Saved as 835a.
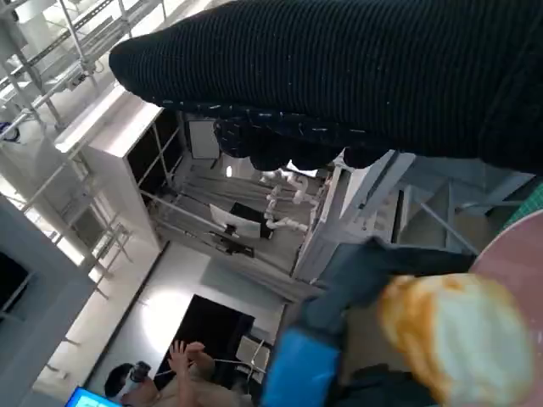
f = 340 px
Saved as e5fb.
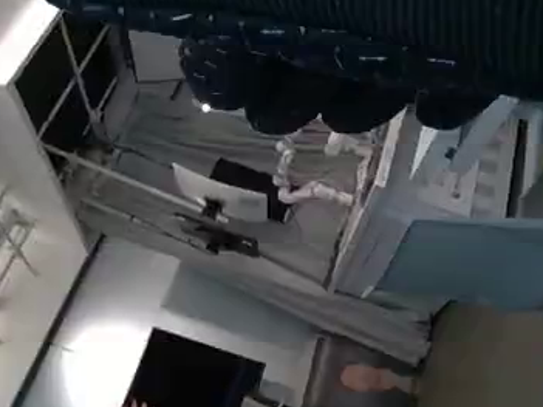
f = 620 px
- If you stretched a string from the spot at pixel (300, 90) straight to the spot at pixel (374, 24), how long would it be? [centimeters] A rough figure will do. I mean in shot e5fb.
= 6
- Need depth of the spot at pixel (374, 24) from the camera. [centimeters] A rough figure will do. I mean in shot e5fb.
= 7
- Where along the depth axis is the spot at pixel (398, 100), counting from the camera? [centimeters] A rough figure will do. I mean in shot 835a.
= 7
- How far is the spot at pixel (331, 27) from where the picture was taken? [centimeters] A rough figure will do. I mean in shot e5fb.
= 7
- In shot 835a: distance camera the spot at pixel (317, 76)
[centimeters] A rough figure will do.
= 7
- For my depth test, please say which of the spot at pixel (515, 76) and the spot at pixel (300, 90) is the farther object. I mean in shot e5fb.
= spot at pixel (300, 90)
